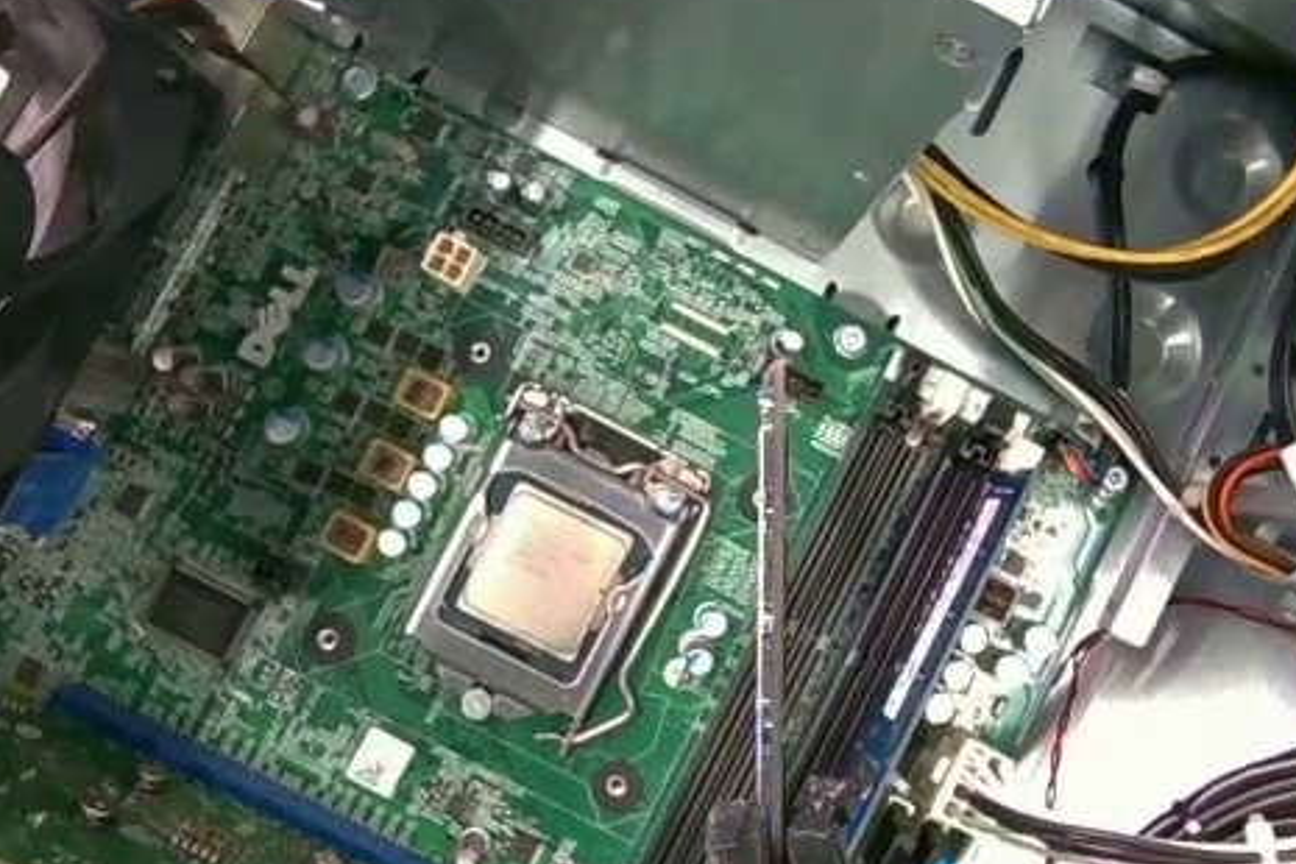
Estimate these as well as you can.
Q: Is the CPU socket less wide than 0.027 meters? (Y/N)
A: N
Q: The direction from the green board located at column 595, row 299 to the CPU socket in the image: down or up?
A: down
